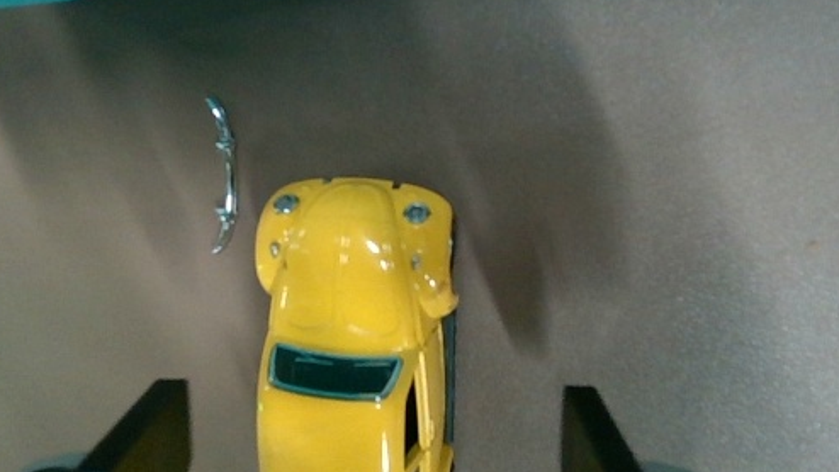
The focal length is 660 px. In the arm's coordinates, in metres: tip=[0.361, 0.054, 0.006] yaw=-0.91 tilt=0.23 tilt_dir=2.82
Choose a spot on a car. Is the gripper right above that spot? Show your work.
Car: at (352, 379)
Where the gripper would land: (376, 424)
Error right in the image ≈ 0.000 m
Error up in the image ≈ 0.021 m
Image right, in the arm's axes = (cos(yaw), sin(yaw)) = (cos(-0.91), sin(-0.91)) = (0.614, -0.790)
Image up, in the arm's axes = (-sin(yaw), cos(yaw)) = (0.790, 0.614)
Move = error right · image right + error up · image up = 0.000 · (0.614, -0.790) + 0.021 · (0.790, 0.614) = (0.017, 0.013) m
Goal = tip + move = (0.361, 0.054) + (0.017, 0.013) = (0.378, 0.067) m
Distance to move = √(0.017² + 0.013²) = 0.021 m
Lined up (within 0.02 m)? 0.021 ≥ 0.02, so no
